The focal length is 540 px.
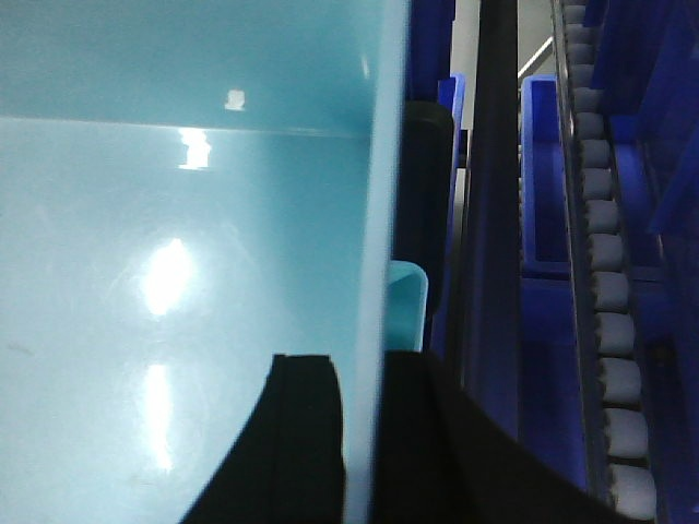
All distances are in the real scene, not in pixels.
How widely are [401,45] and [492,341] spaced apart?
0.29 metres

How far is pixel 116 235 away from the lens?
217 millimetres

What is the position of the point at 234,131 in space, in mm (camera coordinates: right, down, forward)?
(-50, -49, 236)

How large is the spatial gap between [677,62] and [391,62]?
39.2 cm

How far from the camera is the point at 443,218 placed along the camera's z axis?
0.45m

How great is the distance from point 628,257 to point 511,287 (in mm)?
119

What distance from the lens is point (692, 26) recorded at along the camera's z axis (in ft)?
1.19

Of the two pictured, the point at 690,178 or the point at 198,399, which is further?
the point at 690,178

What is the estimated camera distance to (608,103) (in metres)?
0.54

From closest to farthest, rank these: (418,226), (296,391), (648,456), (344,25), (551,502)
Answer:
(551,502) → (296,391) → (344,25) → (648,456) → (418,226)

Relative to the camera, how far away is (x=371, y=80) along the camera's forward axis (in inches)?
7.98

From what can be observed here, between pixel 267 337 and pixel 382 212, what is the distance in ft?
0.36

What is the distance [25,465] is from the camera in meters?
0.19

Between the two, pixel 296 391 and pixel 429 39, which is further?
pixel 429 39

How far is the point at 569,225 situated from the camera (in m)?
0.48

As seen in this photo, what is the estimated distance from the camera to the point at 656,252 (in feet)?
1.38

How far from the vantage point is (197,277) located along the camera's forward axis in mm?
210

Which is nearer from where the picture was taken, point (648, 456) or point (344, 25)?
point (344, 25)

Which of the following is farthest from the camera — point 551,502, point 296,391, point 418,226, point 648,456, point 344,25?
point 418,226

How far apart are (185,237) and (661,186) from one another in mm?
395

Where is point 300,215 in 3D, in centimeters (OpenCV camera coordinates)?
(-1.9, -1.2, 21.9)

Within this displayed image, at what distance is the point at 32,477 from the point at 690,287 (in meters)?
0.39

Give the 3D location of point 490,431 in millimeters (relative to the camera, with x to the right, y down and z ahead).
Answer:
(21, 28, 82)
